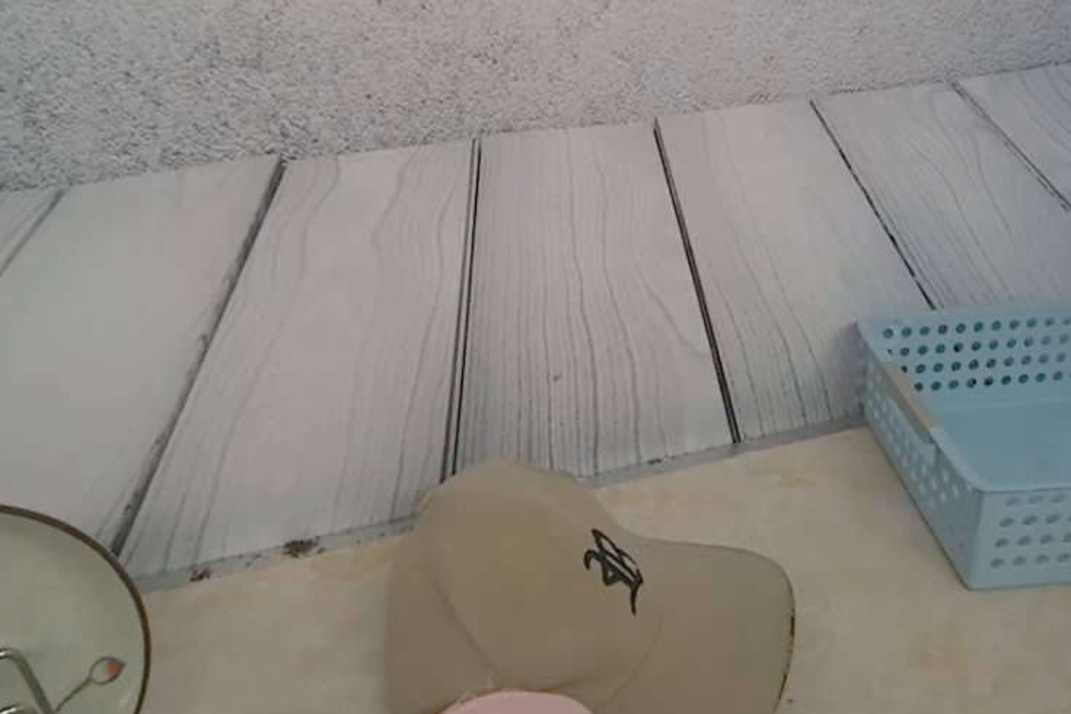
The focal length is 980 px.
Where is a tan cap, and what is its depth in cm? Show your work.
Location: (534, 595)
Edges: (392, 578), (786, 672)
Size in the image = √((786 − 392)² + (672 − 578)²) = 405 px
True size ≈ 21.4 cm
Distance = focal length × true size / size in the image = 980 × 21.4 / 405 = 51.8 cm
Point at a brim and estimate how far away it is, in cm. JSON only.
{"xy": [698, 698], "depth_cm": 51.0}
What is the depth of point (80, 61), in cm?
53.6
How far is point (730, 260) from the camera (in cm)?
69.9
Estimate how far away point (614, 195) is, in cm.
65.9
